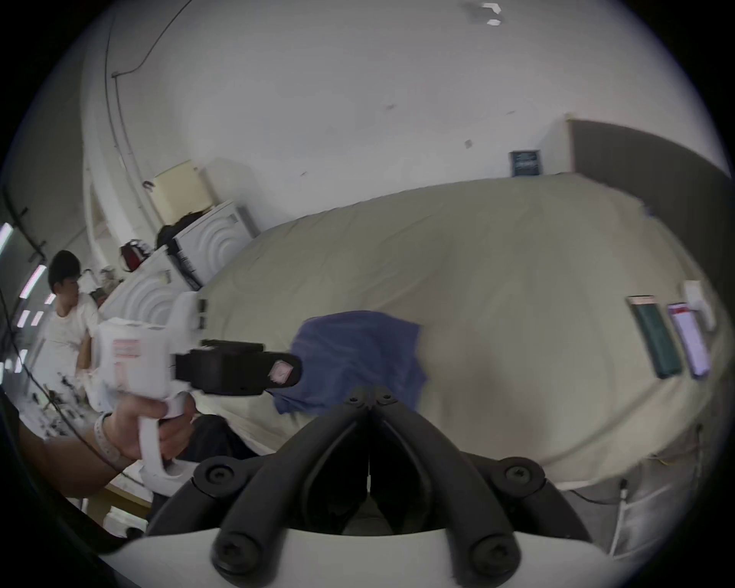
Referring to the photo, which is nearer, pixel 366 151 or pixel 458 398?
pixel 458 398

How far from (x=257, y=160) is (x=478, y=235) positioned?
148.4 centimetres

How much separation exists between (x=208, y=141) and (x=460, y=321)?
6.635ft

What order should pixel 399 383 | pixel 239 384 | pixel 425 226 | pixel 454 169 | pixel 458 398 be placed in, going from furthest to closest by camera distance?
pixel 454 169 > pixel 425 226 > pixel 399 383 > pixel 458 398 > pixel 239 384

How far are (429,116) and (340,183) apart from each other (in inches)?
25.47

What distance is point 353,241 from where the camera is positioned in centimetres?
68.9

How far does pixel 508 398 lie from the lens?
0.681ft

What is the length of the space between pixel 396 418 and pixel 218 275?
4.133 ft

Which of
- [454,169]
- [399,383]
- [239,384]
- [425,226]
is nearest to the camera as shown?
[239,384]

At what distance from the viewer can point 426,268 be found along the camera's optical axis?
17.73 inches

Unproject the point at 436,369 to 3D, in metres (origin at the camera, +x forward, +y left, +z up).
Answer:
(0.276, -0.093, -0.103)

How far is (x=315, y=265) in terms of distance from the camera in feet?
2.10

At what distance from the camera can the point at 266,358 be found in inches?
6.96

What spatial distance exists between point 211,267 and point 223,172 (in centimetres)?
81.2

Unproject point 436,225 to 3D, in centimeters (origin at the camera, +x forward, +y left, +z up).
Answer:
(59.2, -20.2, 20.0)

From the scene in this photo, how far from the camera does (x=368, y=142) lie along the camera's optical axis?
3.274 feet

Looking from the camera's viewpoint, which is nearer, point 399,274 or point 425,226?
point 399,274

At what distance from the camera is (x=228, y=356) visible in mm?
148

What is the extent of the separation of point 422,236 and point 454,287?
236 millimetres

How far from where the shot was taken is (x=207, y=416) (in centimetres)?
34.0

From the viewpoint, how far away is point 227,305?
26.23 inches

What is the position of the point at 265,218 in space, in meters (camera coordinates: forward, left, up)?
(1.510, 0.793, 0.593)

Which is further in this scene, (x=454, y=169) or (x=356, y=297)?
(x=454, y=169)
